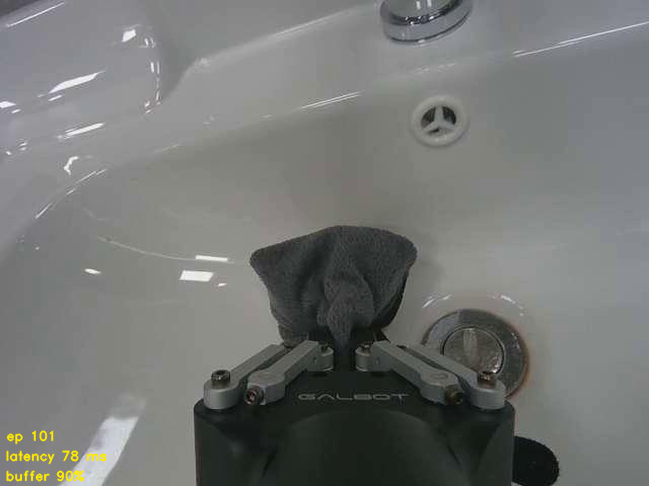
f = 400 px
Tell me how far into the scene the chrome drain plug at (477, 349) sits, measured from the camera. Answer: The camera is 22.9 centimetres from the chrome drain plug at (477, 349).
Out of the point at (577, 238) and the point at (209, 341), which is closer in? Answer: The point at (577, 238), by the look of it.
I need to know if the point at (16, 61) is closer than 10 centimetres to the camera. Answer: No.
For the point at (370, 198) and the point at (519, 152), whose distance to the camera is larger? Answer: The point at (370, 198) is farther.
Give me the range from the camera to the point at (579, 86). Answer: Somewhere near 18.7 centimetres.
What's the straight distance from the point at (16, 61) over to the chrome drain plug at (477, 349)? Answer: About 40.1 centimetres.
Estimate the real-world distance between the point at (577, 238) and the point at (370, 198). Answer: About 11.8 centimetres apart.
